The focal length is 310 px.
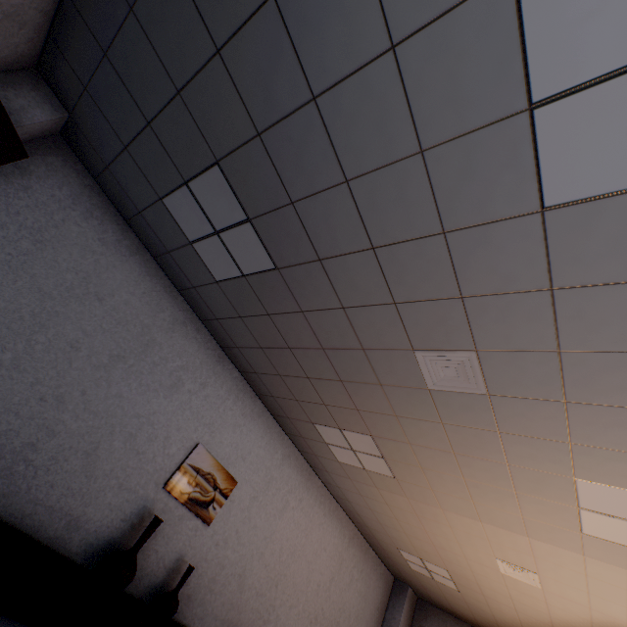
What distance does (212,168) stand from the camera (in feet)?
8.39

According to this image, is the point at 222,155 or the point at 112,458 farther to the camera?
the point at 112,458

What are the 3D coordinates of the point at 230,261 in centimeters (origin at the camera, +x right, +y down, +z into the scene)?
(-85, -54, 320)

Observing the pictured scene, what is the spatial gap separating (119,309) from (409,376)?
129 inches

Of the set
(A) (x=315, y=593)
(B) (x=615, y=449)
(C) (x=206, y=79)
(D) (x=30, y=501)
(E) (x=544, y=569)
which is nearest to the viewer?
(C) (x=206, y=79)

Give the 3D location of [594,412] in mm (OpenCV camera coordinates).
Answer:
(2009, 712, 2244)

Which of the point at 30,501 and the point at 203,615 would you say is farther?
the point at 203,615

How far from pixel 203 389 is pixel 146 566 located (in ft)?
6.77

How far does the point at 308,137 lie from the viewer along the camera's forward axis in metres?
2.01

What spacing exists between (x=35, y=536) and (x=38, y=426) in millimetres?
1010

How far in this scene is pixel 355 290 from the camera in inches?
104

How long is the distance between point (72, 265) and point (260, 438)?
3.49 meters

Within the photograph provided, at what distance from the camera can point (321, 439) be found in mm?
4871

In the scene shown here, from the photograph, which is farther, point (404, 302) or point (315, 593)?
point (315, 593)

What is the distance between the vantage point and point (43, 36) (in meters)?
2.53

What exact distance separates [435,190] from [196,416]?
12.9 ft

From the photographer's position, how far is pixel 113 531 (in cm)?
342

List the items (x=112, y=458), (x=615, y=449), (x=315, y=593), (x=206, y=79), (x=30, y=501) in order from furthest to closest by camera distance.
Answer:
(x=315, y=593) > (x=112, y=458) > (x=30, y=501) > (x=615, y=449) > (x=206, y=79)

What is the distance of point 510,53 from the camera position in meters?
1.35

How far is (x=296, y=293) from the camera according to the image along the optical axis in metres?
3.02

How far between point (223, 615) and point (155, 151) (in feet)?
19.2

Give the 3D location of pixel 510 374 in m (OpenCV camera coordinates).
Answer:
(1.51, 0.47, 2.39)

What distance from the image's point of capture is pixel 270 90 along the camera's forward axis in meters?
1.95
